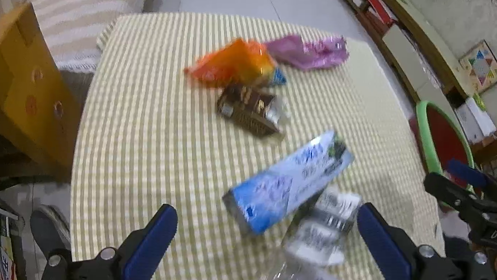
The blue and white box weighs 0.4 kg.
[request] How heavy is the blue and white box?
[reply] 0.4 kg
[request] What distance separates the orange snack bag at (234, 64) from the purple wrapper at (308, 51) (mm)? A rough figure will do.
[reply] 139 mm
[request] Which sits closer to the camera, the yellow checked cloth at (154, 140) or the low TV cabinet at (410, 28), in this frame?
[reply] The yellow checked cloth
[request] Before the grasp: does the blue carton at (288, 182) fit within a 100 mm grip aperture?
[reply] Yes
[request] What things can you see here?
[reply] There is a blue and white box, an orange wrapper, a purple wrapper, a small brown pack, a clear and white package, a checked cloth, a green-rimmed bin and dark gripper parts.
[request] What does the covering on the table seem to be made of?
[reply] It looks like woven fabric with a small checked pattern.
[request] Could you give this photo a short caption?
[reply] A robot's view of a few packages scattered across a checked tabletop.
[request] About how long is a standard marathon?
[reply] About 42.2 kilometres
